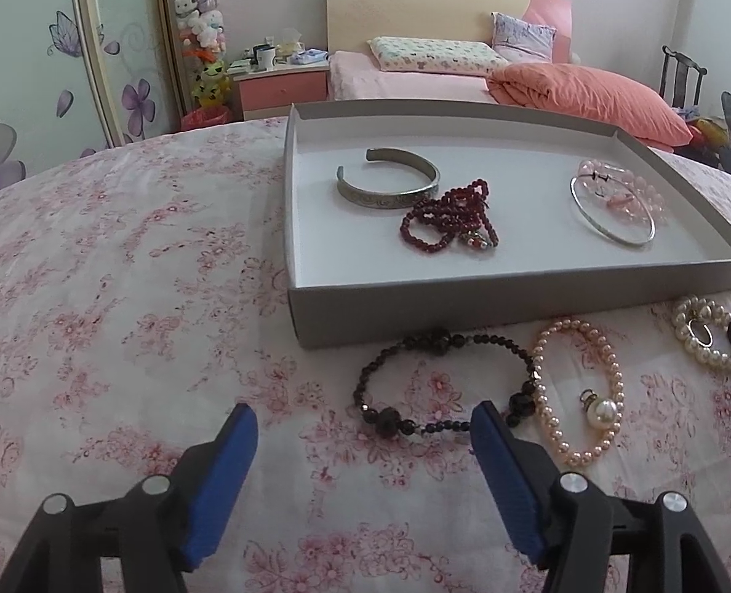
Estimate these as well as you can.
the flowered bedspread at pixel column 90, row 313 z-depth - 16.3 centimeters.
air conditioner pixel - Not found.
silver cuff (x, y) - column 389, row 185
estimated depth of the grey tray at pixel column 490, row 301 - 14.3 centimeters.
